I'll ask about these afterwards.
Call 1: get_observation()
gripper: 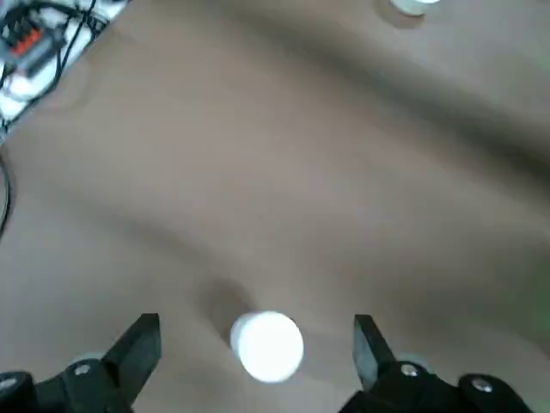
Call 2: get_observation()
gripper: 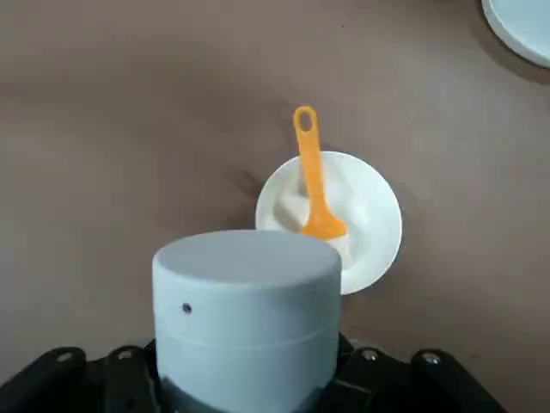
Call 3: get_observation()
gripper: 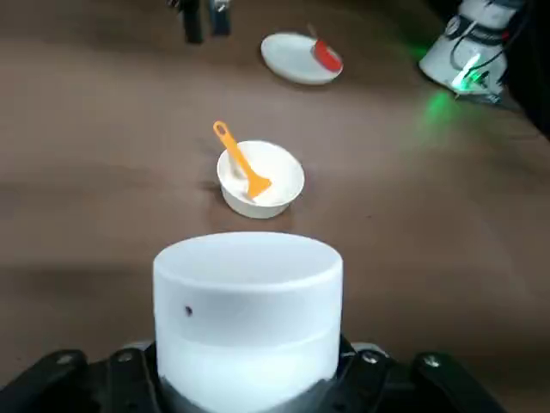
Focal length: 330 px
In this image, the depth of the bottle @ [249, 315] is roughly 7.9 cm.
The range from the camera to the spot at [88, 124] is 49.3 cm.
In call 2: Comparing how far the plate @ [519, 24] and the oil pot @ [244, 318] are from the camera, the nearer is the oil pot.
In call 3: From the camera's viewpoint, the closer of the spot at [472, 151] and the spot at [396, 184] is the spot at [396, 184].
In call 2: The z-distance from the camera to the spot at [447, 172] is 33.7 cm.
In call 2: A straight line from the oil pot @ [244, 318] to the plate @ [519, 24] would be 48.3 cm long.
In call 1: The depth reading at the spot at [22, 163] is 48.0 cm.
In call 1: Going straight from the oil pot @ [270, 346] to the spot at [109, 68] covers 52.8 cm.
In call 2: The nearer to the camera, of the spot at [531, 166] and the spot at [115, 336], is the spot at [115, 336].
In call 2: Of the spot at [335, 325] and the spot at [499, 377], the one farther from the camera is the spot at [499, 377].
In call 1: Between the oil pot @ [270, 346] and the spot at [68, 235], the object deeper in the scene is the spot at [68, 235].
